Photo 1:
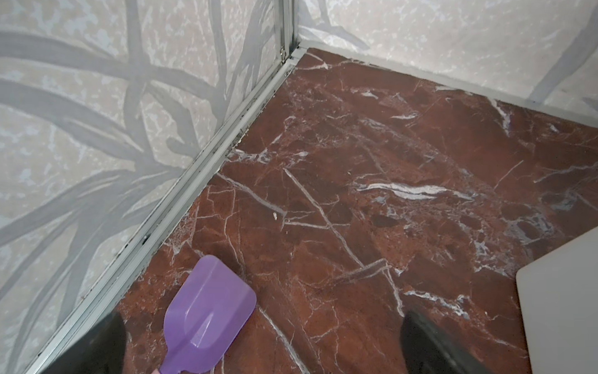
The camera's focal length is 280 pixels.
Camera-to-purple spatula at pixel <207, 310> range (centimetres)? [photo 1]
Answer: around 26.2 centimeters
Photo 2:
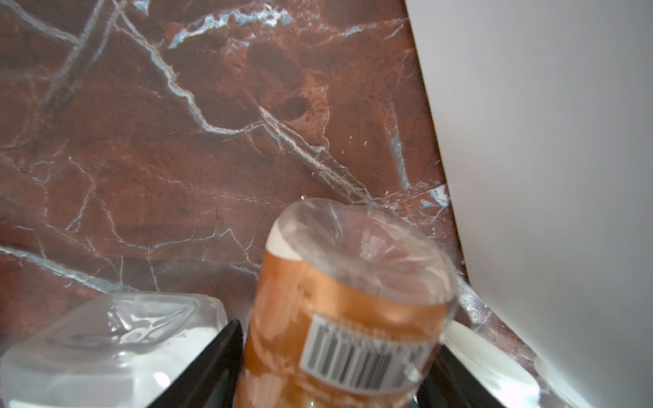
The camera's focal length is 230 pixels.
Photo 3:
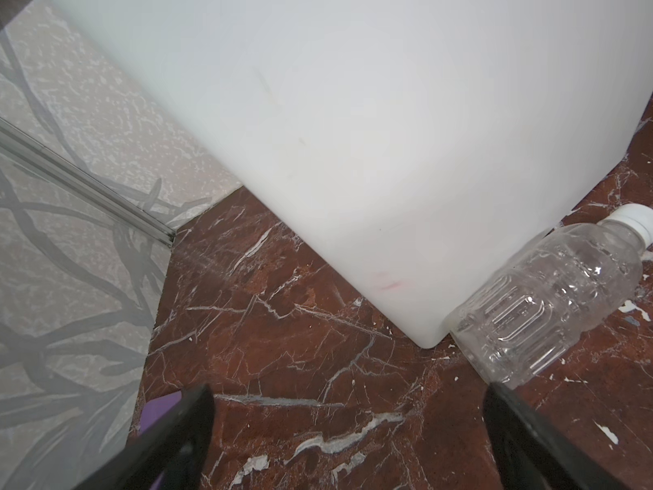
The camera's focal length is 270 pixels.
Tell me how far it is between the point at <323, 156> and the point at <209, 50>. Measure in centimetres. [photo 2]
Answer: around 6.7 centimeters
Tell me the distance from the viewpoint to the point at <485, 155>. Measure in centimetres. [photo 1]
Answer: around 37.2 centimeters
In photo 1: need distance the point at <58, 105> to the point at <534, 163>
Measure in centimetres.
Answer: around 51.0 centimeters
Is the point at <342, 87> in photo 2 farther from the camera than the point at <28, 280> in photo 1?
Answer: no
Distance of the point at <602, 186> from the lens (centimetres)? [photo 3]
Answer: around 23.6 centimeters
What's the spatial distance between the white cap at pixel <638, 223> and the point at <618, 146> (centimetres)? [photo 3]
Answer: around 8.0 centimeters
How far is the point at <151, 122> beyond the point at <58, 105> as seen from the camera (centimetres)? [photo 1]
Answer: around 10.1 centimeters
